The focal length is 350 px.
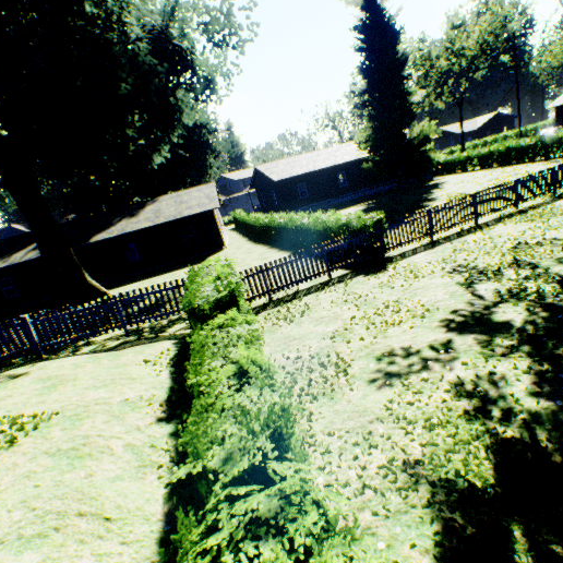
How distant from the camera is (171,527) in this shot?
451cm

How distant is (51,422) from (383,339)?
6662mm

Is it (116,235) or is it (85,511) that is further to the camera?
(116,235)

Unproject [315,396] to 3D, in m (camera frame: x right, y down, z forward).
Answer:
(0.66, 2.17, 6.46)

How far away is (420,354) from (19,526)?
6.58m

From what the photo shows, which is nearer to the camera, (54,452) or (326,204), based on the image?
(54,452)

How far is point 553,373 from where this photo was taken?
5.27 m

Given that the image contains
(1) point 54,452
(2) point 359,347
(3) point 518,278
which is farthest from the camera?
(3) point 518,278

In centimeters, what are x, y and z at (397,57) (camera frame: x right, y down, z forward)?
(1193, -2279, 3569)

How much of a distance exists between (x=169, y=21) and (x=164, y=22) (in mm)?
1047

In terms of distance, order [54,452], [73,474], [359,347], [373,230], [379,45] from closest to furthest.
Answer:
[73,474] → [54,452] → [359,347] → [373,230] → [379,45]

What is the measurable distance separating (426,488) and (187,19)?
2821 cm

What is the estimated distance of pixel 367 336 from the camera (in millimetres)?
8229

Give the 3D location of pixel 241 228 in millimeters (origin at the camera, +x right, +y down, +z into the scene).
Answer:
(-4825, -6465, 43797)

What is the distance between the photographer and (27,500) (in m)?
4.48

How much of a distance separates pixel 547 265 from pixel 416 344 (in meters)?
5.08

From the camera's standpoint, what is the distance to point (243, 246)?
29.8 meters

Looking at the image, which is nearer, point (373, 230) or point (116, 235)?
point (373, 230)

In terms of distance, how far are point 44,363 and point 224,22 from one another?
21233 mm

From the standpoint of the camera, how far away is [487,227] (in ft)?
47.4

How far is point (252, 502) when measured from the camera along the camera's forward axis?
8.40 feet

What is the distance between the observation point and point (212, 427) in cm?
390

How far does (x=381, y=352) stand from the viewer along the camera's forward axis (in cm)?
734
